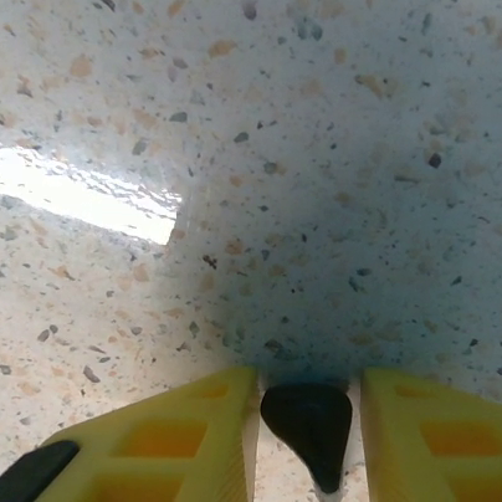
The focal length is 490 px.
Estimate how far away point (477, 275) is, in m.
0.082
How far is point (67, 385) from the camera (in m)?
0.095
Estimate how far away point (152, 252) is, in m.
0.083
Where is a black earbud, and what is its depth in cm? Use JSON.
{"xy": [308, 421], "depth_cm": 8.8}
